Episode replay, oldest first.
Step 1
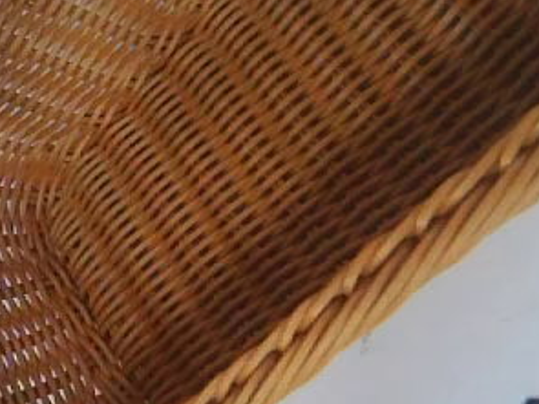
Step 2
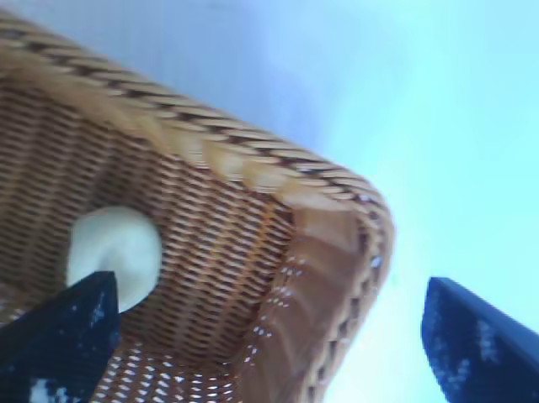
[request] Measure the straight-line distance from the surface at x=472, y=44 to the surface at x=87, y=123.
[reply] Around 0.239 m.
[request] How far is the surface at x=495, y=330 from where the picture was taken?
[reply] Around 0.090 m.
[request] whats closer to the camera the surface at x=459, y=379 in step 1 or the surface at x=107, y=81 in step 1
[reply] The surface at x=459, y=379 in step 1.
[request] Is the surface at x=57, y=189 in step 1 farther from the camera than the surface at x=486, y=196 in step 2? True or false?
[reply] True.
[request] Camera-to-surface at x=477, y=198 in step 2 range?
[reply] Around 0.268 m.
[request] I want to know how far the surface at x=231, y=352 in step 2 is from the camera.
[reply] Around 0.289 m.
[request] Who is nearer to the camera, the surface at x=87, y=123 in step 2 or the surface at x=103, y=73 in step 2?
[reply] The surface at x=103, y=73 in step 2.
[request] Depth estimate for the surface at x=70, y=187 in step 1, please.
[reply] Around 0.380 m.
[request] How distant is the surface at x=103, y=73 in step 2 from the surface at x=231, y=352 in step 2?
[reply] Around 0.192 m.
